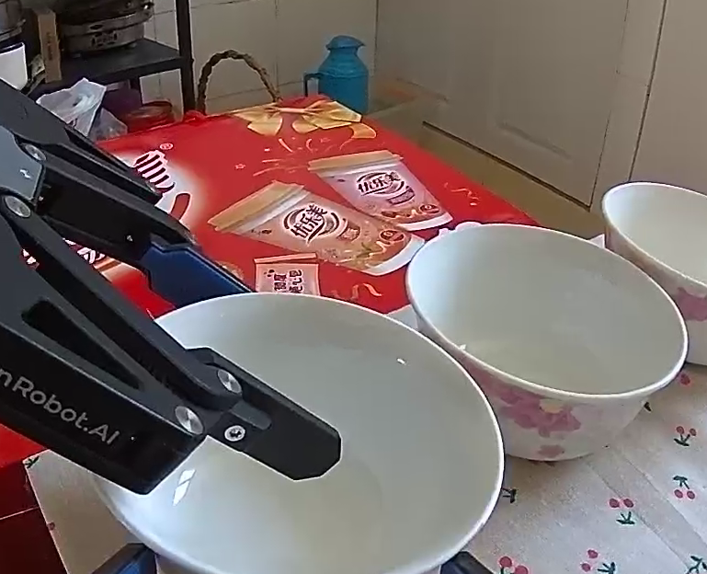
Query: Estimate depth: point column 185, row 302. Report lengths in cm. Round it. Digits only.
Result: 19
Query: between point column 34, row 306 and point column 600, row 341 which is further from camera
Result: point column 600, row 341
Query: From the camera, how far is point column 453, row 123 in cm? Round it. Digits only.
Result: 174
Query: Depth reading at point column 213, row 61 in cm? Round it. Digits only.
Result: 152
Query: does point column 611, row 164 exceed 70 centimetres in distance from the camera
Answer yes or no.
Result: yes
Query: Check whether the distance from the camera to point column 176, row 502 is below 10 centimetres. Answer yes or no.
Result: no
Query: Using depth, how far is point column 185, row 302 from point column 176, row 502 in cm? Round it. Digits only.
Result: 6
